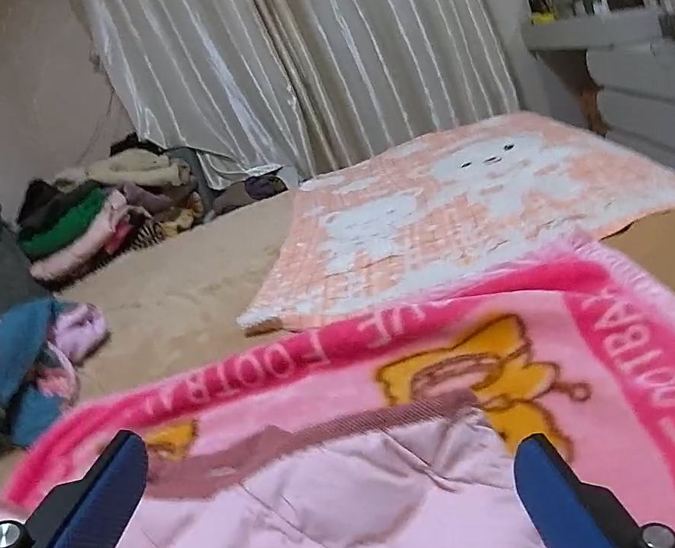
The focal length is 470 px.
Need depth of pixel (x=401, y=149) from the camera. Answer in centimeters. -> 145
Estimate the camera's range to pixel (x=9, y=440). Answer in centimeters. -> 71
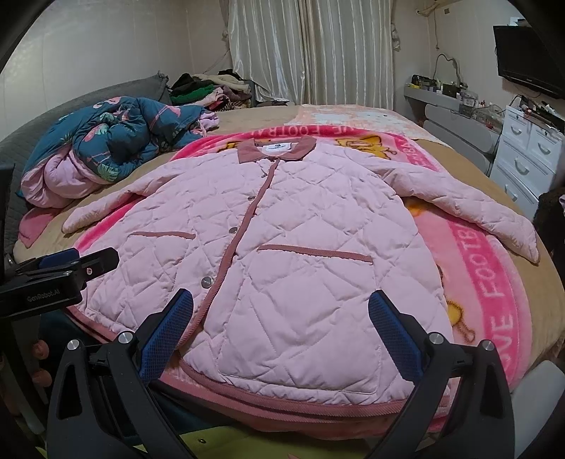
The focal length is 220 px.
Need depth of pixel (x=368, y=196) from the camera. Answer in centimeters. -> 35
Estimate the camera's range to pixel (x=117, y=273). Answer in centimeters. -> 25
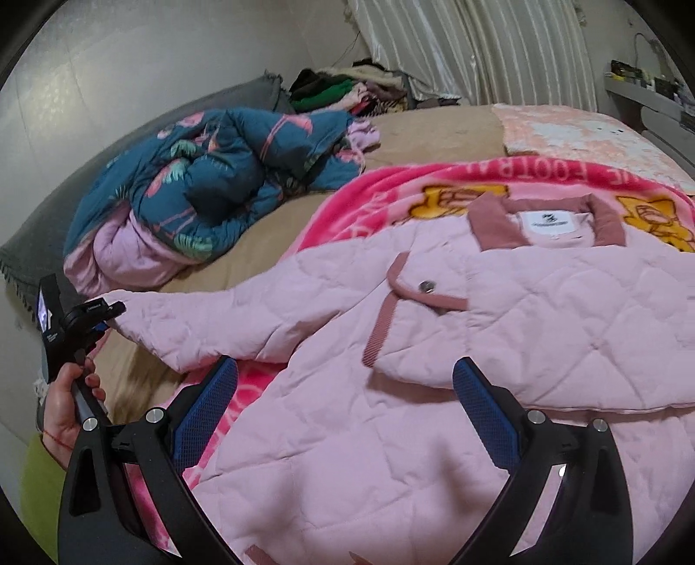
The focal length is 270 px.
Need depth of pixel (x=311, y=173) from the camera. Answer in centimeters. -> 68
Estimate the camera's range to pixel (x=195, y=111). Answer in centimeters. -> 114
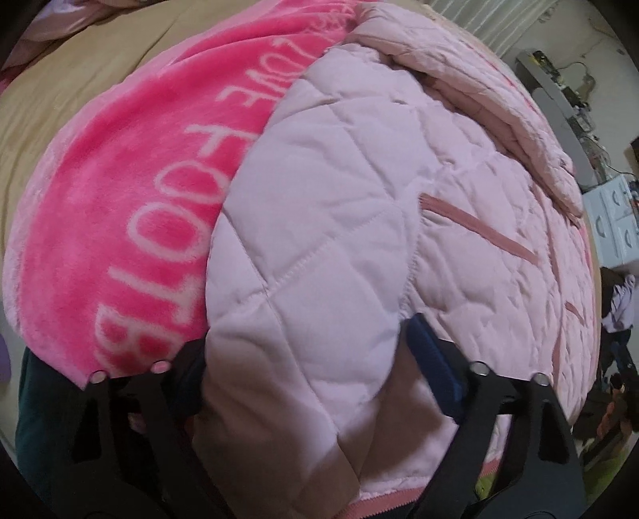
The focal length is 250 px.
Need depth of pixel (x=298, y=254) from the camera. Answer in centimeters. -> 8
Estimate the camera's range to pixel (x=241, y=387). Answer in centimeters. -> 7
